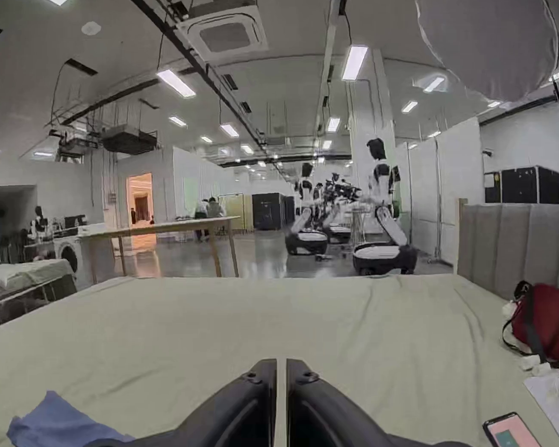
**Please give distance of pixel 292,231 from pixel 454,376. Use m.**
3.83 metres.

**Please give distance of pixel 449,156 from pixel 262,92. Use m.**
7.01 metres.

**Please give distance of pixel 238,158 from pixel 494,233. Use m.**
8.71 metres.

**Can you tell how far pixel 424,175 is from the camera? Use m.**
3.35 metres.

